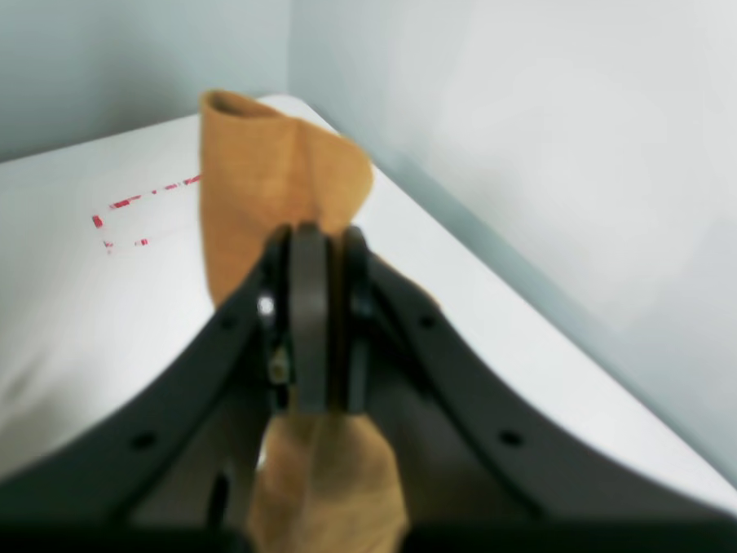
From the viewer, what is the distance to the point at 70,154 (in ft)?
2.041

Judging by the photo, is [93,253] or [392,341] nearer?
[392,341]

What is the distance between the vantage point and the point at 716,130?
0.450 meters

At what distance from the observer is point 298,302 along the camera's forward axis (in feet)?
0.302

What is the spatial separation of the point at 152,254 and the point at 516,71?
1.643 ft

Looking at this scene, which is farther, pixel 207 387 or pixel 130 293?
pixel 130 293

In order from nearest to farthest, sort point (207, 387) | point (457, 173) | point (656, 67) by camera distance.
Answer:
point (207, 387) → point (656, 67) → point (457, 173)

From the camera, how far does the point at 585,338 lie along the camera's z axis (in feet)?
2.024

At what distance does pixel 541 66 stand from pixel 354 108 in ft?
1.130

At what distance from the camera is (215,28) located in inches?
28.41

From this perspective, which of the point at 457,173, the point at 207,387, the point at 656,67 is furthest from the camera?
the point at 457,173

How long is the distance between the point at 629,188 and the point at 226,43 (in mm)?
653

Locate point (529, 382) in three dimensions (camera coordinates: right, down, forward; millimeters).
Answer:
(174, 117, 507)

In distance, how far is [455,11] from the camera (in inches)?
23.54

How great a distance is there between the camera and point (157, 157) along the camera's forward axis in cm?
64.8

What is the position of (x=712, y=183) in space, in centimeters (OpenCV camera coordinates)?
(33.3, -9.0, 46.5)

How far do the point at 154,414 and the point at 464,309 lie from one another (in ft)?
1.708

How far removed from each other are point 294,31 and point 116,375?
27.81 inches

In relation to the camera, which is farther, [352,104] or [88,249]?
[352,104]

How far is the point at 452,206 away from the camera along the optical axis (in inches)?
27.94

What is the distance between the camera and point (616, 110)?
50.5cm

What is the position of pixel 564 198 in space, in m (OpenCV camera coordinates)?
(0.240, -0.096, 0.578)

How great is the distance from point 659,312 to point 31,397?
2.195ft
